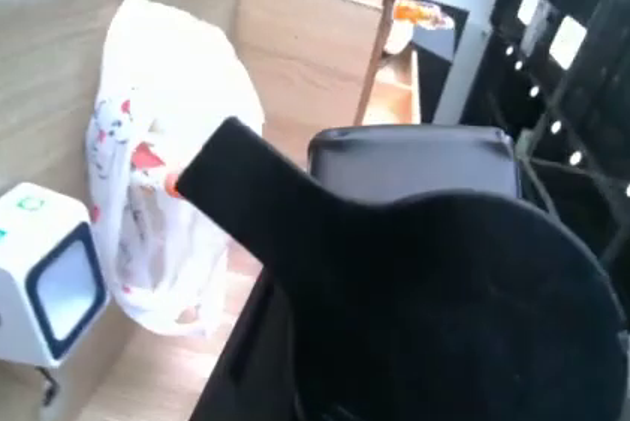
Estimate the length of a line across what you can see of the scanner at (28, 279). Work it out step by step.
Real size ~ 13.9 cm
Edge pixels: (0, 196), (58, 366)
Apparent size = sqrt((58 - 0)**2 + (366 - 196)**2) = 180 px
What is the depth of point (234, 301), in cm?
84.4
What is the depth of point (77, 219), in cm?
39.0
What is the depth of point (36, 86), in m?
0.390
